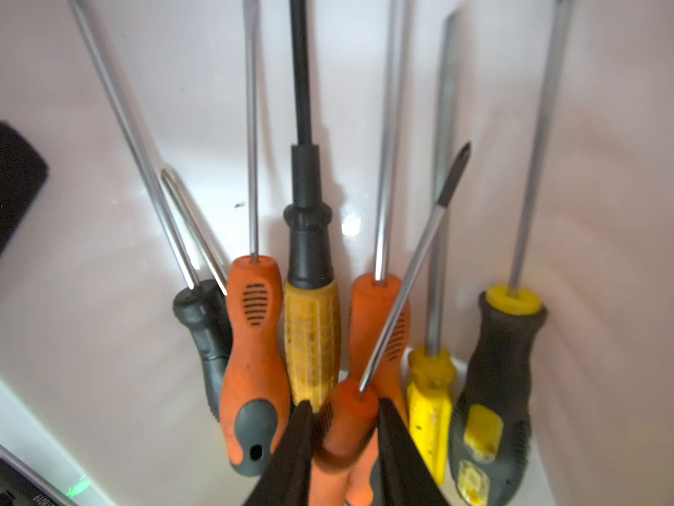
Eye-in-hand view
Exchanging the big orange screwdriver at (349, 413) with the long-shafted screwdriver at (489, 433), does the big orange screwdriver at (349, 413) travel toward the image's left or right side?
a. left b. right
b
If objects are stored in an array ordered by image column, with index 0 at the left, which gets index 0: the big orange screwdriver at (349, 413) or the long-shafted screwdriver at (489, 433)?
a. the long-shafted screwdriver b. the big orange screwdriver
b
